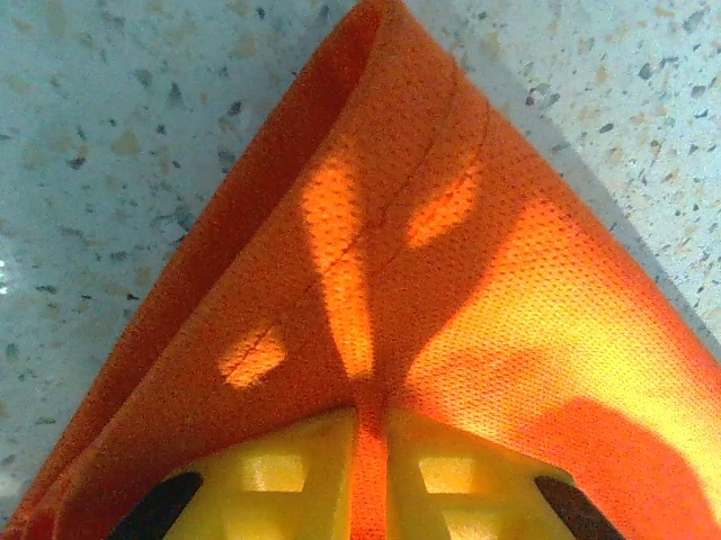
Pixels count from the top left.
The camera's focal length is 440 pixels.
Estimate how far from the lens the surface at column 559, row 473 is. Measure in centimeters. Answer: about 6.4 centimeters
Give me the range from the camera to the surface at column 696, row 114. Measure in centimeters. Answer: about 8.9 centimeters
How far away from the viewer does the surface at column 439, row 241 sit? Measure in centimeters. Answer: about 7.4 centimeters
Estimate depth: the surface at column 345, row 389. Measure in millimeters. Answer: about 83 millimeters
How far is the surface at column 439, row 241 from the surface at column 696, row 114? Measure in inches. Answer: about 2.5 inches
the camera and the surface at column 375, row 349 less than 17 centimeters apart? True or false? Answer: true
